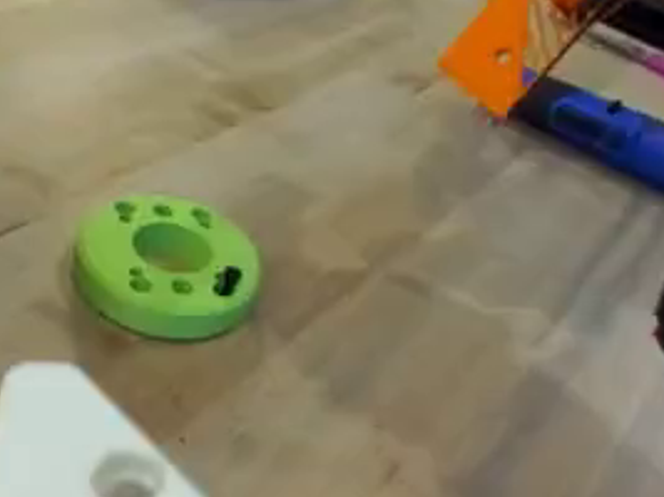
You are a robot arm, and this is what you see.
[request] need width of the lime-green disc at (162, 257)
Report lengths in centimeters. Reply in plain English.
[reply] The physical width of the lime-green disc at (162, 257) comes out to 8.6 cm.
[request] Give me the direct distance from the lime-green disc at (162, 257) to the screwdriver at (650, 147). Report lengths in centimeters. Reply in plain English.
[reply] The estimated distance from the screwdriver at (650, 147) to the lime-green disc at (162, 257) is 38.5 cm.
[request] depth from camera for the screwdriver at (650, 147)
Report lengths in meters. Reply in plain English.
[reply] In this image, the depth of the screwdriver at (650, 147) is roughly 0.635 m.
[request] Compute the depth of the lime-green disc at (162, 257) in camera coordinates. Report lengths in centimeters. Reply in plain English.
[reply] The lime-green disc at (162, 257) has a depth from the camera of 44.3 cm.
